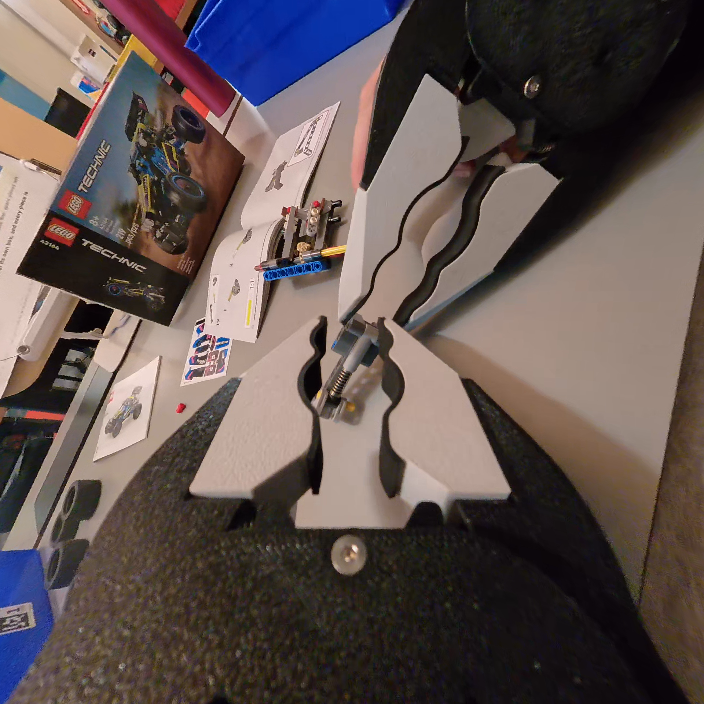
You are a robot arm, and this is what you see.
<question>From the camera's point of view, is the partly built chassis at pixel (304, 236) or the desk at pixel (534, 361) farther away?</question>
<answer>The partly built chassis is the more distant one.</answer>
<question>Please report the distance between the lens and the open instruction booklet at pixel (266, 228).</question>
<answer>0.273 meters from the camera.</answer>
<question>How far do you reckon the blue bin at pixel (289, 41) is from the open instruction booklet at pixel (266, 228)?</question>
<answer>About 0.264 meters, straight-line.</answer>
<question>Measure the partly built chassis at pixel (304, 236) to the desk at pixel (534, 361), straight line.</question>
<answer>My estimate is 0.197 meters.</answer>
